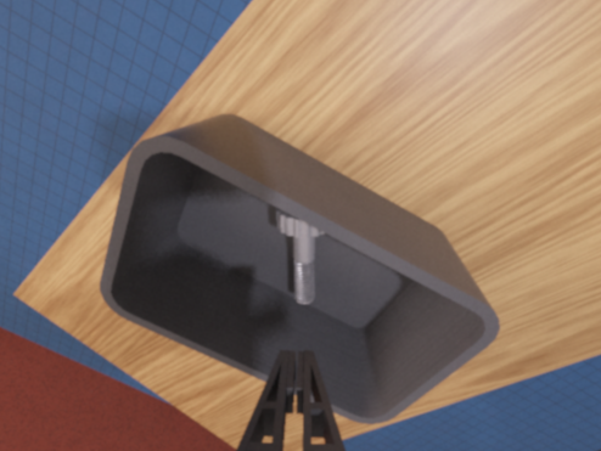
Query: Give the range difference of pixel (21, 210) relative to the bolt seen at (301, 253).
Result: 0.051 meters
Query: what's the real distance the bin seen at (240, 269) to pixel (477, 395)
Result: 0.270 meters
Query: Say which is nearer to the lens: pixel (438, 372) or the bin seen at (240, 269).
Result: Pixel (438, 372)
Query: What's the depth of pixel (477, 395) in this frame?
Result: 0.297 meters
